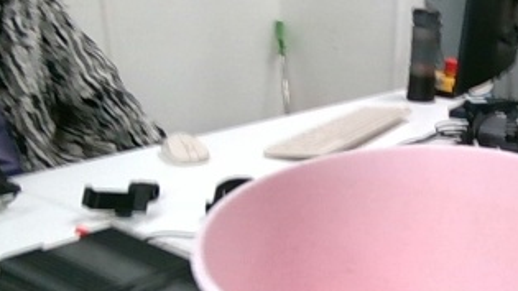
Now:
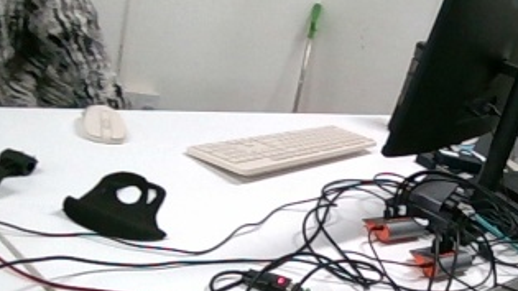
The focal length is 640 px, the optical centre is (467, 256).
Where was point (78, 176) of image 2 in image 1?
[193, 194]
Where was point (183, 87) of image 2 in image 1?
hidden
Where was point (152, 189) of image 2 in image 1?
hidden
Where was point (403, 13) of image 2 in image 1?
[366, 3]
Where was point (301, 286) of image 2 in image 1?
hidden
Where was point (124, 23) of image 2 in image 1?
hidden
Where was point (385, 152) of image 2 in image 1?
[457, 90]
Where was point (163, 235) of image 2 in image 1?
hidden
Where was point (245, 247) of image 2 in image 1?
hidden
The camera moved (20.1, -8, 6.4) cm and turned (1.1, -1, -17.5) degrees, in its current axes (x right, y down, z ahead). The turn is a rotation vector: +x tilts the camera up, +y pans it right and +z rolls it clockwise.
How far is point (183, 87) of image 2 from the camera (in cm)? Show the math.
Same point in image 1: hidden, so can't triangulate
Depth ≈ 234.6 cm
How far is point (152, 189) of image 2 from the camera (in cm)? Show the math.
Same point in image 1: hidden, so can't triangulate
Depth ≈ 91.3 cm
